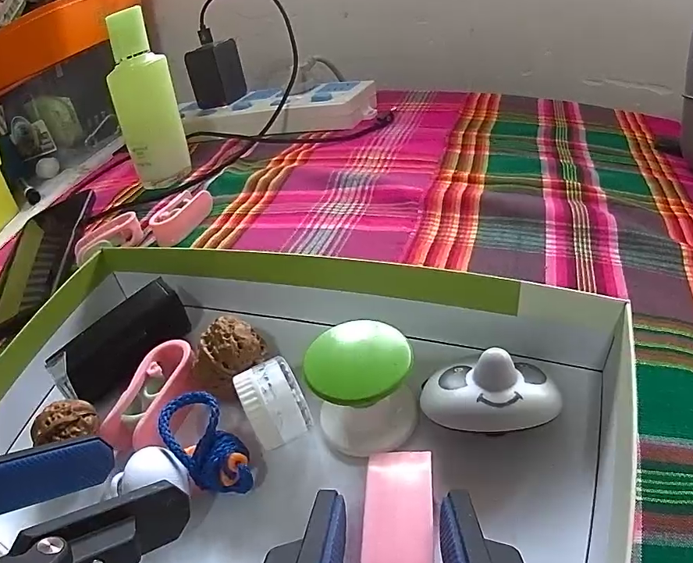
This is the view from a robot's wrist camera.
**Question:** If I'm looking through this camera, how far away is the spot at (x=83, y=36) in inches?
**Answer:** The distance from the camera to the spot at (x=83, y=36) is 17.9 inches.

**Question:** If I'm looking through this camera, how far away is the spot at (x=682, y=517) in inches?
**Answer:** The distance from the camera to the spot at (x=682, y=517) is 4.3 inches.

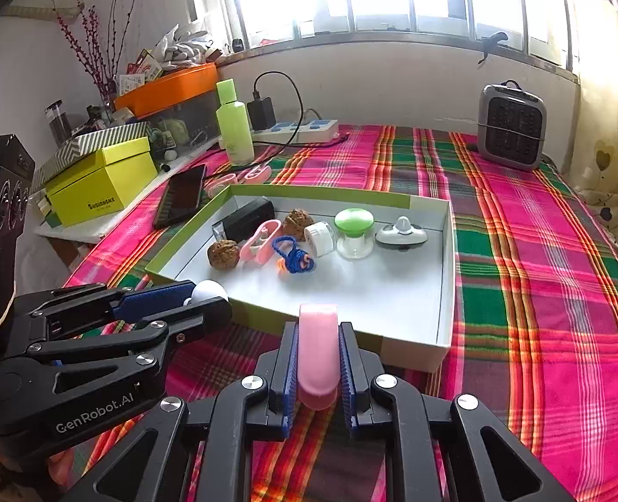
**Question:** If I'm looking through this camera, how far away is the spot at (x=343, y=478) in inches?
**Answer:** The distance from the camera to the spot at (x=343, y=478) is 4.1 inches.

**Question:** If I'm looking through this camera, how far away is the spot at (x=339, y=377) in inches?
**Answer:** The distance from the camera to the spot at (x=339, y=377) is 3.9 inches.

